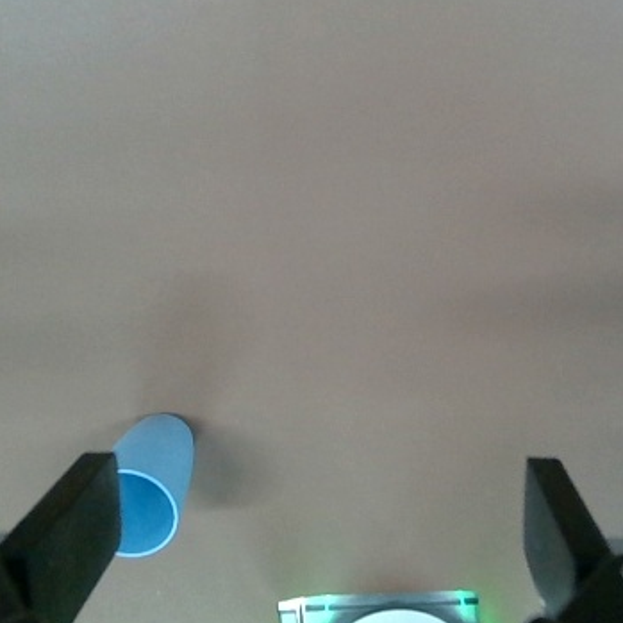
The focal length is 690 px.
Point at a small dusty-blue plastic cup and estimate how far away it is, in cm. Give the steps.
Position in the image: (157, 447)
Endpoints: (154, 415), (154, 552)
Apparent size = 552 - 415 = 137 px
Actual size ≈ 11.7 cm
Distance from the camera = focal length × actual size / apparent size = 690 × 11.7 / 137 = 58.9 cm
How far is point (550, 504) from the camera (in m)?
0.126
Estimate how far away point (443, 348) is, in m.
0.608
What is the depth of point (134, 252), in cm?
58.1
